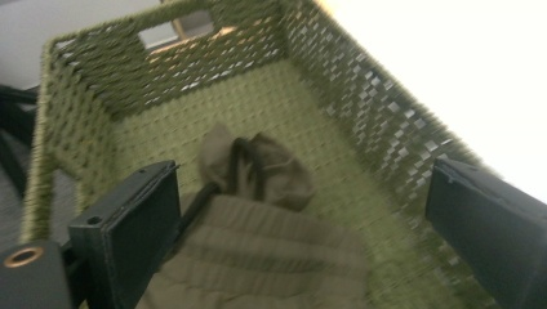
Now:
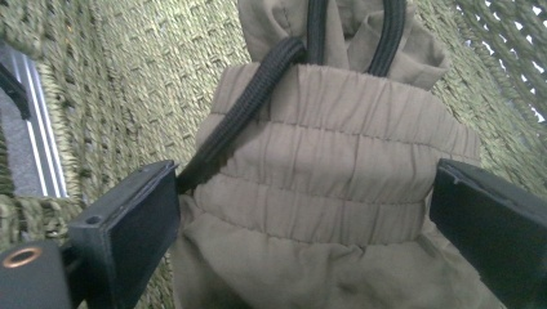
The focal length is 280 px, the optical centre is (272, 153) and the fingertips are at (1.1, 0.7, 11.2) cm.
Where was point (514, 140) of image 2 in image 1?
[398, 242]
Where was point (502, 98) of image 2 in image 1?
[388, 211]
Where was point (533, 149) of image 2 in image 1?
[413, 248]
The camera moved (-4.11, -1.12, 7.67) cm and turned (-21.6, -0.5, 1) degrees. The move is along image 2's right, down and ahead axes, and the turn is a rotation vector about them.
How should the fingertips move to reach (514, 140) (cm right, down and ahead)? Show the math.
Match in image 1: (398, 242)
Lens distortion: small
Corrected for the turn = (398, 242) rotated by (21.6, 0.5, -1) degrees = (396, 132)
Parallax in x = 396 − 514 = -118 px
Pixels from centre = 396 − 272 = 124 px
Depth = (focal length × move right − pixels from centre × move ahead) / parallax = (280 × (-4.11) − 124 × 7.67) / (-118) = (-1150.8 − 951.08) / (-118) = -2101.88 / (-118) = 17.8 cm
Right of the camera = (x − centre x) × depth / focal length = (514 − 272) × 17.8 / 280 = 15.4 cm
Down from the camera = (y − centre y) × depth / focal length = (140 − 153) × 17.8 / 280 = -0.8 cm
Offset = (right, down, depth) − fingertips = (15.4, -0.8, 17.8) − (1.1, 0.7, 11.2) = (14.3, -1.5, 6.6) cm
Would the fingertips close on that exact spot? no
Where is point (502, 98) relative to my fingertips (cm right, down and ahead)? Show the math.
Match in image 1: (388, 211)
Lens distortion: small
Corrected for the turn = (388, 211) rotated by (21.6, 0.5, -1) degrees = (390, 102)
Parallax in x = 390 − 502 = -112 px
Pixels from centre = 390 − 272 = 118 px
Depth = (focal length × move right − pixels from centre × move ahead) / parallax = (280 × (-4.11) − 118 × 7.67) / (-112) = (-1150.8 − 905.06) / (-112) = -2055.86 / (-112) = 18.4 cm
Right of the camera ≈ 15.3 cm
Down from the camera ≈ -3.7 cm
Offset = (right, down, depth) − fingertips = (15.3, -3.7, 18.4) − (1.1, 0.7, 11.2) = (14.2, -4.4, 7.2) cm
Would the fingertips close on that exact spot? no
